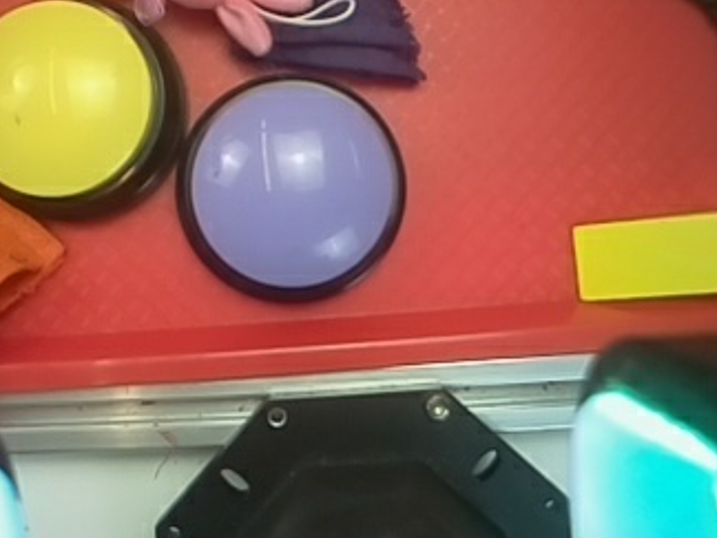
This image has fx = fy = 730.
Operator: Distance of the red tray at (514, 255) from the lens?
Robot: 29.4 cm
Operator: So how far away from us is the surface at (434, 397) in this picture?
Robot: 27.5 cm
